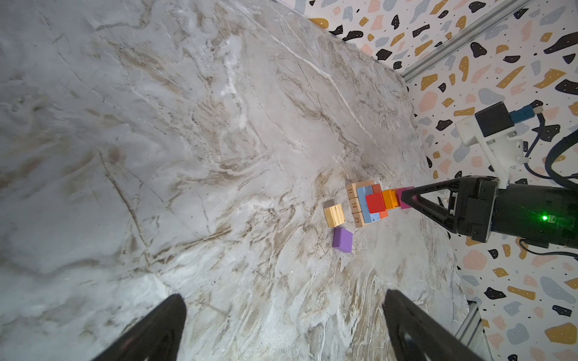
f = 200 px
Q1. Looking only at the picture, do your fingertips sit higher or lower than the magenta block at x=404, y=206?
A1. Lower

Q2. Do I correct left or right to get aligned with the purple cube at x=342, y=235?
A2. right

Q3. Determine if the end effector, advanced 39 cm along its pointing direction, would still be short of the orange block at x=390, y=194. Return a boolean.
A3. False

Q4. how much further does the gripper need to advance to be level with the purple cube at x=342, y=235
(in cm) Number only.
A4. 19.8

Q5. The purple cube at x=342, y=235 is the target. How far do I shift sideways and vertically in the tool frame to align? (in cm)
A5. right by 9.1 and down by 11.9

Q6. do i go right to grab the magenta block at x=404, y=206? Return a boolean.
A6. True

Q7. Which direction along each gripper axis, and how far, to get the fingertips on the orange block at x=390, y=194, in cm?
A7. right by 16.7, down by 6.5 and forward by 22.3

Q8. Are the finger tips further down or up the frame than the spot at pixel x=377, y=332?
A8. Up

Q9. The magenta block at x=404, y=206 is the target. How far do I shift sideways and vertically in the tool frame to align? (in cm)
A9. right by 18.9 and down by 7.9

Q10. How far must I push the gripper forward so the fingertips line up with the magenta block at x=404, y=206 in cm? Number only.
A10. 21.3

